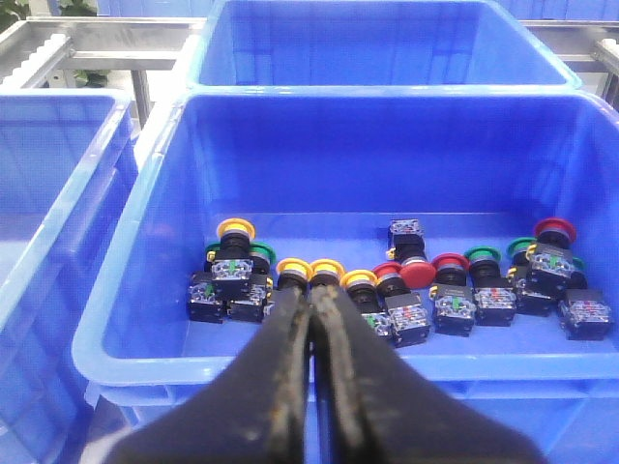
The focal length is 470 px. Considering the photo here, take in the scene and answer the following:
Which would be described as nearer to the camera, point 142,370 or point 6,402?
point 142,370

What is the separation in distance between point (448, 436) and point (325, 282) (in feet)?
1.33

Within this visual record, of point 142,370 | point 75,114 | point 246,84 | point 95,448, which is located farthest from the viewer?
point 246,84

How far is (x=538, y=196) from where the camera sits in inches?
22.16

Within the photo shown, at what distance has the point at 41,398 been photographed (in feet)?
1.03

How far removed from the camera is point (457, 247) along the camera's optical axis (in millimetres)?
541

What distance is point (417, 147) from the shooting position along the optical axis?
52.0 centimetres

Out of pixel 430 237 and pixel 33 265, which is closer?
pixel 33 265

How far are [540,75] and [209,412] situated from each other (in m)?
0.61

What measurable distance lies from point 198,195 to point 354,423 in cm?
45.9

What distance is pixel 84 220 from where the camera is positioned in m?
0.36

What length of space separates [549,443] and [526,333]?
154 mm

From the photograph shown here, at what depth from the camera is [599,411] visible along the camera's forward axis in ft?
0.94

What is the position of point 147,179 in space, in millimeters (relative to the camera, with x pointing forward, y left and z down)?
(367, 125, -24)

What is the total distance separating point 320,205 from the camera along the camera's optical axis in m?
0.57

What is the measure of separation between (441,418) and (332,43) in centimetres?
76.0

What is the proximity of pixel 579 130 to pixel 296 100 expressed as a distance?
0.29 metres

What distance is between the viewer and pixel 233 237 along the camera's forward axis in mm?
462

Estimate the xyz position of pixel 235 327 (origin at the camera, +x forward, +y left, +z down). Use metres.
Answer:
(0.453, 0.071, 0.111)

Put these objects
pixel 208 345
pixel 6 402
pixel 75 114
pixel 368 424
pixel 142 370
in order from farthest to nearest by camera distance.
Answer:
pixel 75 114 > pixel 208 345 > pixel 6 402 > pixel 142 370 > pixel 368 424

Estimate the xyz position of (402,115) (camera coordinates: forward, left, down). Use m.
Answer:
(0.493, -0.096, -0.099)

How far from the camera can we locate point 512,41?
641 mm

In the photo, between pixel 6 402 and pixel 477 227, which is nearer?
pixel 6 402
